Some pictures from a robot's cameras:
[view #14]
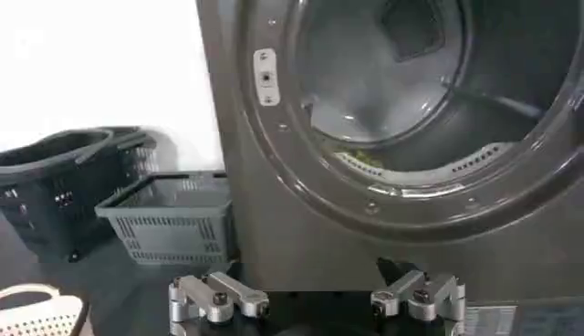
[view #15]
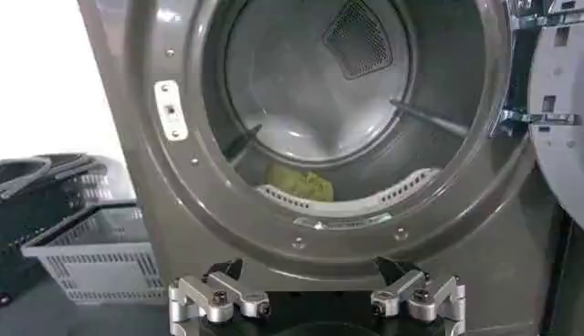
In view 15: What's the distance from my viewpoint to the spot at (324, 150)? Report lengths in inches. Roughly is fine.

5 inches

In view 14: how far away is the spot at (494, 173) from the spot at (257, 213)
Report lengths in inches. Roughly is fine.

2 inches

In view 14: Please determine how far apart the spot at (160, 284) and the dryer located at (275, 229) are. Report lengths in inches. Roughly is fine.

2 inches

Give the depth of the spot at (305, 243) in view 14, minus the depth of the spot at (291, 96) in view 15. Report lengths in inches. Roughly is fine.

-2 inches

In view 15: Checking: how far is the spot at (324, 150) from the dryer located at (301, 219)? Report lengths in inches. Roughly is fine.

3 inches

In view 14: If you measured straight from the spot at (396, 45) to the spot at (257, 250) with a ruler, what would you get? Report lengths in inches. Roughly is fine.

4 inches

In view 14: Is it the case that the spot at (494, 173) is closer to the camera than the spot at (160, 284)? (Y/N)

Y

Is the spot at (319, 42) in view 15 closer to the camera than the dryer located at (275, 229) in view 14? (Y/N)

N

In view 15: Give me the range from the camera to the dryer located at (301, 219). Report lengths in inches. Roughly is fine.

2 inches

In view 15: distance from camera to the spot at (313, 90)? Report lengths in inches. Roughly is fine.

5 inches

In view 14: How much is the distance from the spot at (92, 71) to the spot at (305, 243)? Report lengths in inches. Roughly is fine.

5 inches

